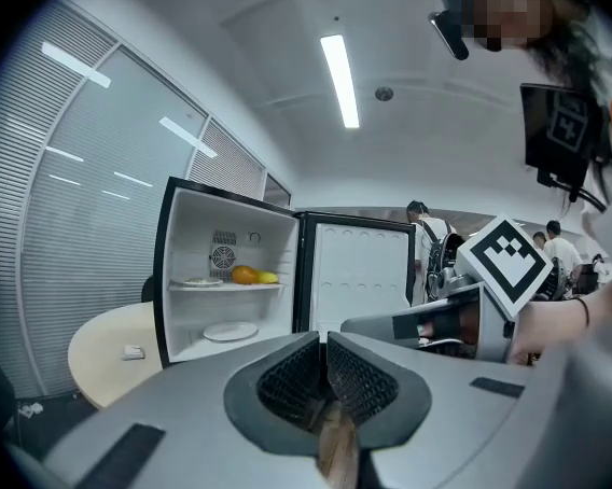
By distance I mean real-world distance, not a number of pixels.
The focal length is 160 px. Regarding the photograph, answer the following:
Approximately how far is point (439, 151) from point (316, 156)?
2.53m

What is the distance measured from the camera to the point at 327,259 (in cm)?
52.2

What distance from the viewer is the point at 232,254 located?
0.60m

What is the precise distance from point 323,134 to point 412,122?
1.68 meters

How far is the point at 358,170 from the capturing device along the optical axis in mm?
2933

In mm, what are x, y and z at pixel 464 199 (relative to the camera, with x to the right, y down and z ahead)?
(2992, -893, 2219)

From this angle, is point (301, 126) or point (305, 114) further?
point (301, 126)

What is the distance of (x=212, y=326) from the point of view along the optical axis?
18.49 inches

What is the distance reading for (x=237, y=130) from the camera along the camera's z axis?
1.76 meters

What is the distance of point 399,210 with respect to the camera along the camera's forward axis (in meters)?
2.73

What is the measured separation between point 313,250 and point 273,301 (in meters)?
0.26

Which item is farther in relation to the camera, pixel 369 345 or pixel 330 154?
pixel 330 154

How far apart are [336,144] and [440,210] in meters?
2.45

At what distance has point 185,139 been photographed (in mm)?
1175

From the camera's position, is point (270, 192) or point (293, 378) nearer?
point (293, 378)

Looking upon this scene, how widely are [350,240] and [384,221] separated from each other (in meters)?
0.14

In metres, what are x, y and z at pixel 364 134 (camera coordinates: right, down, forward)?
(1.104, -2.186, 2.718)

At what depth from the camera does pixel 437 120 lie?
6.352ft

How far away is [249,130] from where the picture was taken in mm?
1953

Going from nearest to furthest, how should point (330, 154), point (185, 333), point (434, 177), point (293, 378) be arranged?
point (293, 378)
point (185, 333)
point (434, 177)
point (330, 154)

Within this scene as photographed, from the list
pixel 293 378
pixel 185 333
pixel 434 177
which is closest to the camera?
pixel 293 378

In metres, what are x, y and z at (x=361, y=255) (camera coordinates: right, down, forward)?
(0.186, 0.038, 0.525)

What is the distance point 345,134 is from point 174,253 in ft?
11.14
